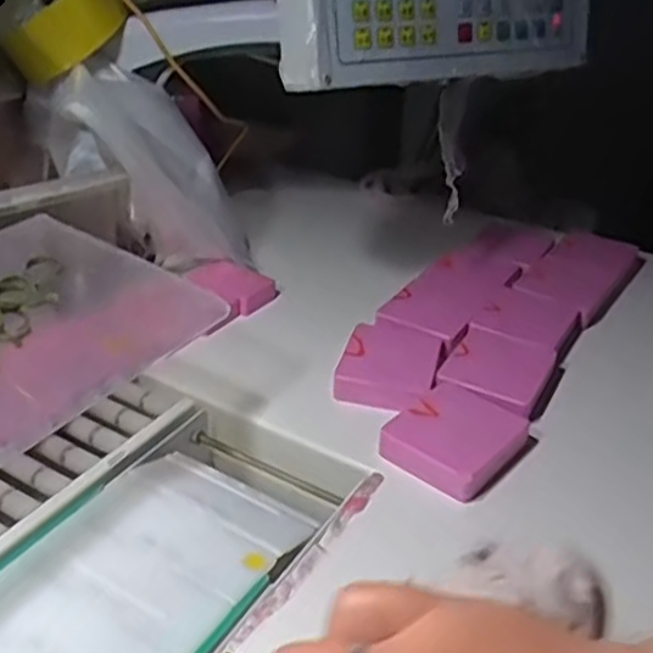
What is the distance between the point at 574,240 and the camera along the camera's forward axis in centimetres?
76.5

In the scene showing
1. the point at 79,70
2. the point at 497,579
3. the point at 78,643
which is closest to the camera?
the point at 497,579

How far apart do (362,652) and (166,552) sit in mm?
231

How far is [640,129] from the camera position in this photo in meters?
0.730

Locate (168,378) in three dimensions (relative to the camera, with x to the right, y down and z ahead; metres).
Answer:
(-0.118, 0.039, 0.572)

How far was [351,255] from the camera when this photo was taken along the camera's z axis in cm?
79.2

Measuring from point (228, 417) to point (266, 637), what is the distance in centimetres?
18.6

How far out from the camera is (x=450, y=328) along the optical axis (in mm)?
608

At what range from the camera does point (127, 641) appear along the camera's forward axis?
367 mm

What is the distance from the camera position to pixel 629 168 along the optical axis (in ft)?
2.646

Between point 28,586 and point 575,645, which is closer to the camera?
point 575,645

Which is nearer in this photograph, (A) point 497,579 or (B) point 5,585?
(A) point 497,579

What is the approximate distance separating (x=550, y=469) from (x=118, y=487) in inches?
17.84

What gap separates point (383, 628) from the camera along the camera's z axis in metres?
0.210

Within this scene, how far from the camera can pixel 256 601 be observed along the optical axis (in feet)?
1.299

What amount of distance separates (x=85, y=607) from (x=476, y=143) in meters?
0.735

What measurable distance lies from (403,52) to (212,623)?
0.376 meters

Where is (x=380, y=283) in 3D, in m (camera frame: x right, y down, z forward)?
(0.054, -0.043, 0.763)

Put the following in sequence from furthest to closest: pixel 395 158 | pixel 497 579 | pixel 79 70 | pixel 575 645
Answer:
pixel 395 158
pixel 79 70
pixel 497 579
pixel 575 645

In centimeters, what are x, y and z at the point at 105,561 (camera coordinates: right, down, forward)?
(-11.7, 12.4, 40.5)

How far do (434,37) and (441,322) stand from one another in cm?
21.4

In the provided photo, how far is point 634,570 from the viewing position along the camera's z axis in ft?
2.503

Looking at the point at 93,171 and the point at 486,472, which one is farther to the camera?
the point at 93,171
